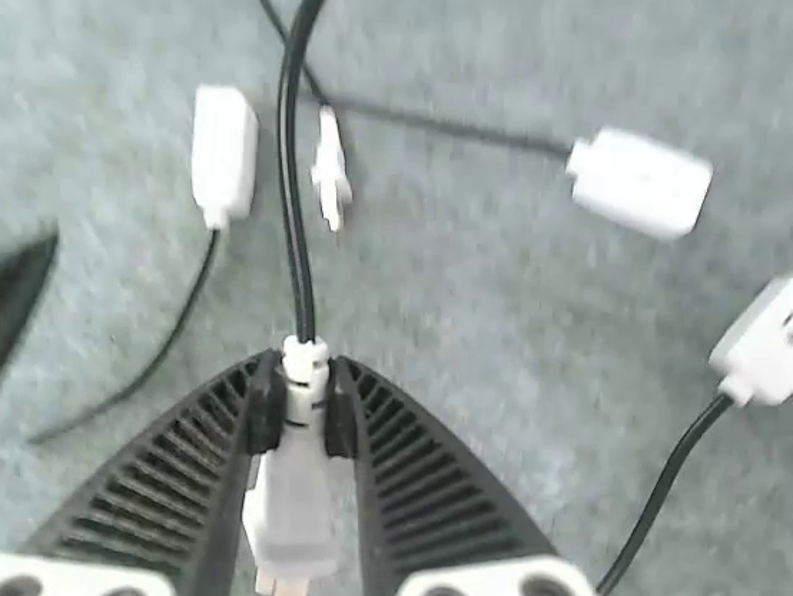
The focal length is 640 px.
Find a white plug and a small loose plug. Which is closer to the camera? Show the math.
White plug: at (294, 497), depth ≈ 12.6 cm
Small loose plug: at (331, 174), depth ≈ 28.1 cm
Depths: 12.6 < 28.1
Answer: white plug
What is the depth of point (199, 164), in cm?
27.7
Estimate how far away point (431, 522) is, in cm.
8.5
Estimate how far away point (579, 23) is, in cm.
30.9
